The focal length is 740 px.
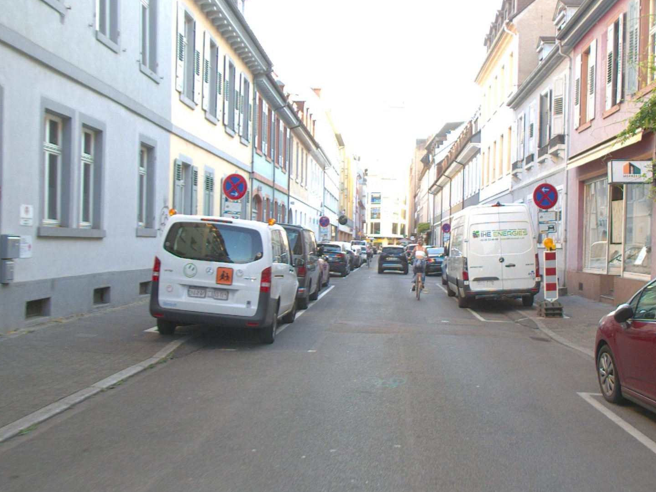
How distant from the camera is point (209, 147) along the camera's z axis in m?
22.7

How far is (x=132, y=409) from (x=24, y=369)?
7.87 feet

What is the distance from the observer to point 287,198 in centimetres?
4077

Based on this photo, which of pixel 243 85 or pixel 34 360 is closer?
pixel 34 360

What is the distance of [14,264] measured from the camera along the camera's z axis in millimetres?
10877

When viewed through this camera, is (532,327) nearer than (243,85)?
Yes

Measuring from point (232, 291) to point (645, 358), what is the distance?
6303 millimetres

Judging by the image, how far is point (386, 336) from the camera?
523 inches

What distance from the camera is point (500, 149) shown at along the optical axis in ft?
130

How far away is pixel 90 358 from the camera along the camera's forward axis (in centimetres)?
994

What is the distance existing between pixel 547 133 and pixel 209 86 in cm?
1346

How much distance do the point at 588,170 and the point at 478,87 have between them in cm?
2742

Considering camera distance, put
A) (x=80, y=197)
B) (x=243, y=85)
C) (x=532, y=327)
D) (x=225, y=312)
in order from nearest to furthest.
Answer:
(x=225, y=312), (x=80, y=197), (x=532, y=327), (x=243, y=85)

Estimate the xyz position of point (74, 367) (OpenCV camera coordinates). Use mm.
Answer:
(-3127, 1430, 9277)

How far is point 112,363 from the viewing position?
973cm

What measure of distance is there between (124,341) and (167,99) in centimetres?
876

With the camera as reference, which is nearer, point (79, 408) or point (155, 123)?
point (79, 408)

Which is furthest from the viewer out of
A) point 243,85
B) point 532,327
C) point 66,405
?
point 243,85

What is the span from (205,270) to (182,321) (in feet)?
2.59

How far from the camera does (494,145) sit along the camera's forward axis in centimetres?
4206

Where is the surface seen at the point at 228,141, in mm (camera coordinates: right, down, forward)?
(-3421, -3444, 25632)

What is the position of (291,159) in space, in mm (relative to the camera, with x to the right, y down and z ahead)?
(-2114, -4802, 43281)

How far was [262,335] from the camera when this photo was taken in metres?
11.6
